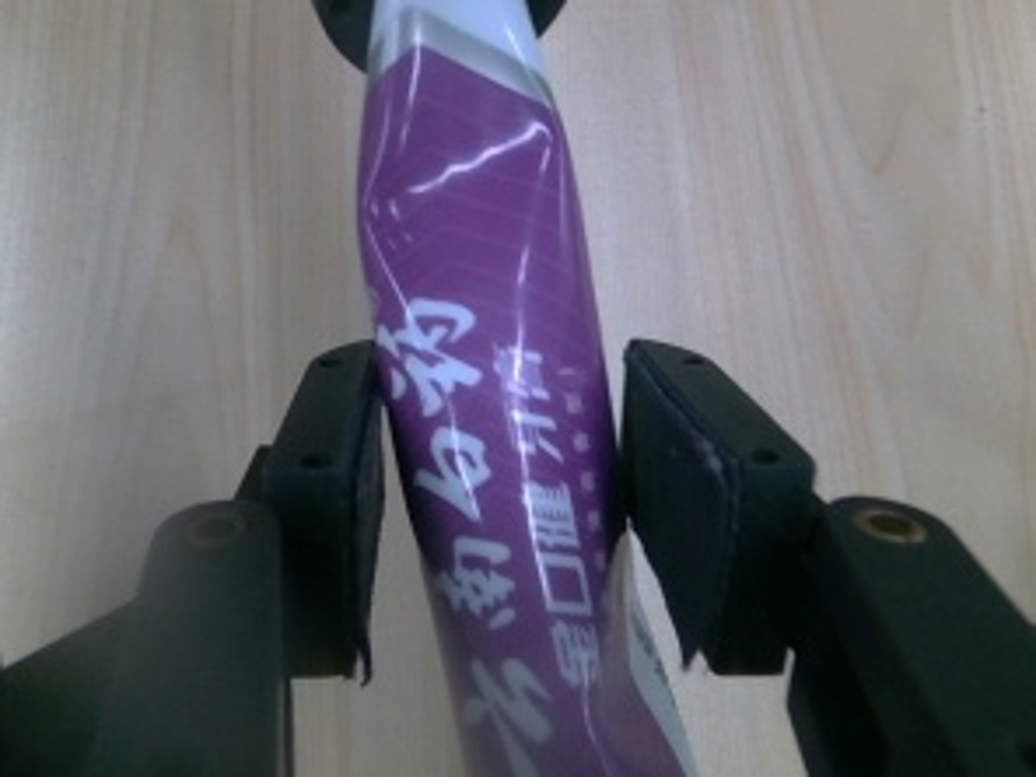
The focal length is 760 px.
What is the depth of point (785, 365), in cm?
17.3
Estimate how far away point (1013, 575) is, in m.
0.167
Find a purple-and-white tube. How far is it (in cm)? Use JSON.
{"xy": [470, 208], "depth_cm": 7.3}
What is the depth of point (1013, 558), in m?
0.168
